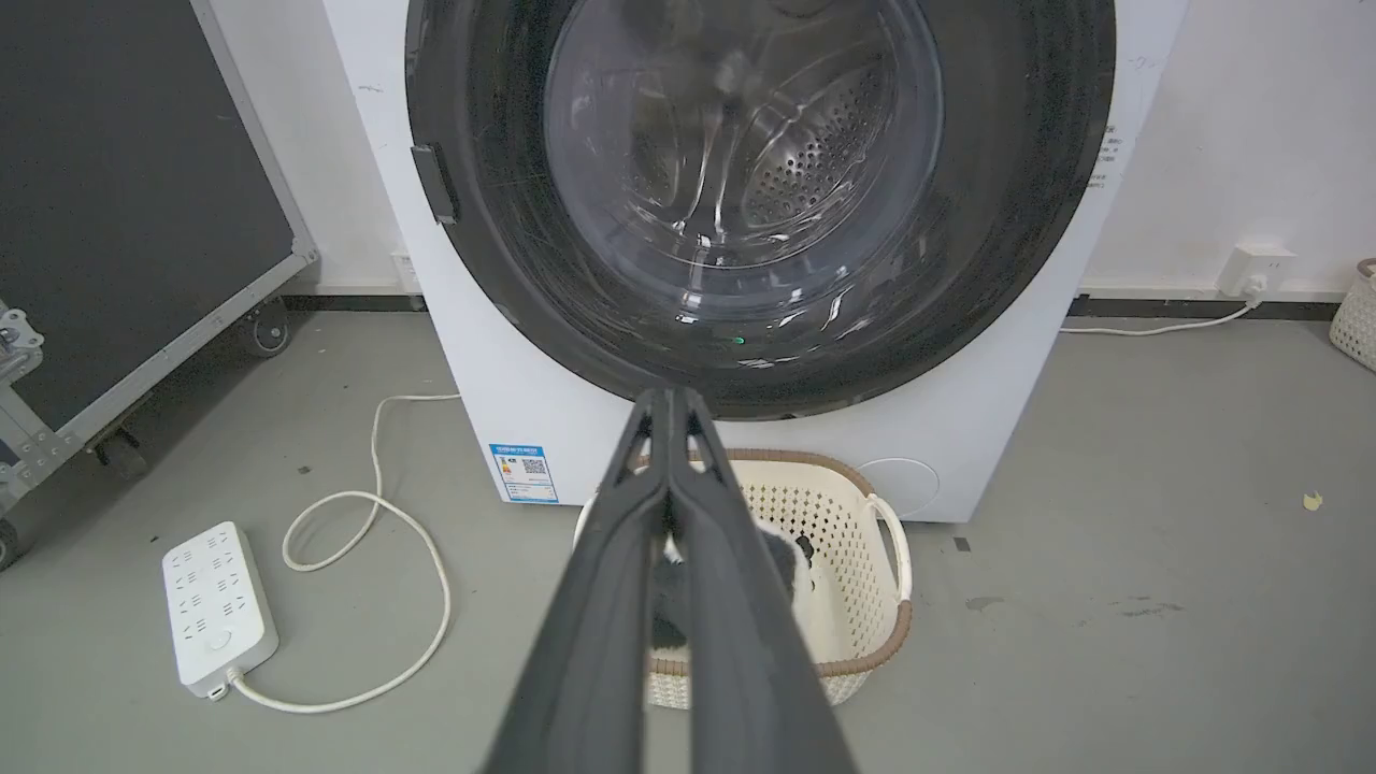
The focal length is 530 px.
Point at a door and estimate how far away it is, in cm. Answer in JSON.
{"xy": [506, 246], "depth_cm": 44.6}
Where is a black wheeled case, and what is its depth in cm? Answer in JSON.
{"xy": [128, 216], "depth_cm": 74.9}
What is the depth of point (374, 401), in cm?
95.9
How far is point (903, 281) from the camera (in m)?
0.423
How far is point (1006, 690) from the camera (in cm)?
52.9
